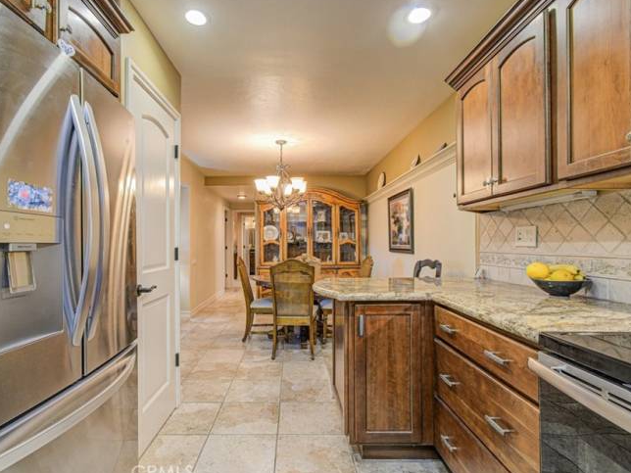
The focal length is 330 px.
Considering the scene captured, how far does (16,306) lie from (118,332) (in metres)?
0.49

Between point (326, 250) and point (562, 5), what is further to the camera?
point (326, 250)

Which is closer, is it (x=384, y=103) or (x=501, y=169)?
(x=501, y=169)

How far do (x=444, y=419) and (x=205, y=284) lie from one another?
5162 millimetres

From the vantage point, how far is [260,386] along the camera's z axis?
2.73 metres

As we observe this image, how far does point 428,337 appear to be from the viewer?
1.79 meters

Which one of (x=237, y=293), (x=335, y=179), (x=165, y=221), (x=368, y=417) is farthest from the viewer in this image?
(x=237, y=293)

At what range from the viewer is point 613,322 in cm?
119

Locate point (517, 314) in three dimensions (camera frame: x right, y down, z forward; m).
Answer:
(0.75, 0.29, 1.30)

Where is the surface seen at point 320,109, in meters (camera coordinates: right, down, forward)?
(0.04, -1.24, 3.24)

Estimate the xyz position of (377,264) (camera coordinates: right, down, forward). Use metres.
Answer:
(0.98, 0.46, 5.41)

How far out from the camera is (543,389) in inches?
41.8

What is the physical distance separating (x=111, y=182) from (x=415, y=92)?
2.67 metres

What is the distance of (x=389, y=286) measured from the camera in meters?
2.11

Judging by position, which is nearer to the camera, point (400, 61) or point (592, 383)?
point (592, 383)

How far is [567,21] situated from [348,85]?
5.28ft

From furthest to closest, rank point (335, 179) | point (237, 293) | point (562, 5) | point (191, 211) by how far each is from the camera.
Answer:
point (237, 293) → point (335, 179) → point (191, 211) → point (562, 5)

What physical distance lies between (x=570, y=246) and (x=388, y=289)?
932 mm

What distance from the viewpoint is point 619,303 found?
154 cm

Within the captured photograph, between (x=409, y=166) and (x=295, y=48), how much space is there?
228 centimetres

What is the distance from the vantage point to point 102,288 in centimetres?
107

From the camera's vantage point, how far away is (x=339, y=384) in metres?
2.08

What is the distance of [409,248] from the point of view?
4066 mm
